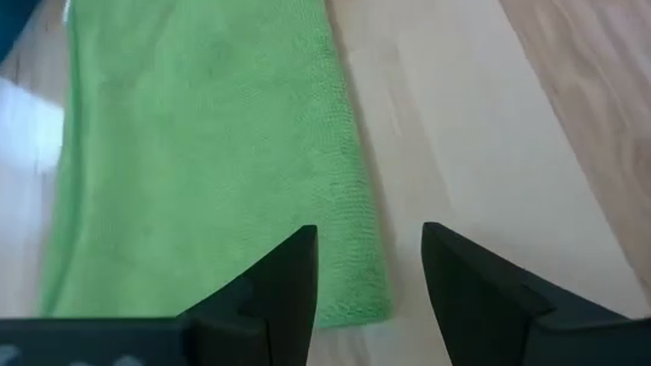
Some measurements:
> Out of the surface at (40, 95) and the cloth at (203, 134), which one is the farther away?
My answer is the surface at (40, 95).
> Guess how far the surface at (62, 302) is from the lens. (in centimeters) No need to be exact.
Its depth is about 22 centimeters.
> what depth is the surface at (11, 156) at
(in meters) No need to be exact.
The camera is 0.29 meters from the surface at (11, 156).
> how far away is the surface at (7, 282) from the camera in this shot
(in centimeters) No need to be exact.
It's 25 centimeters away.
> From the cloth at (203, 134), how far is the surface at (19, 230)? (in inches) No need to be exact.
Best guess: 6 inches.
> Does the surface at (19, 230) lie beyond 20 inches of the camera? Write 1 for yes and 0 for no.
0
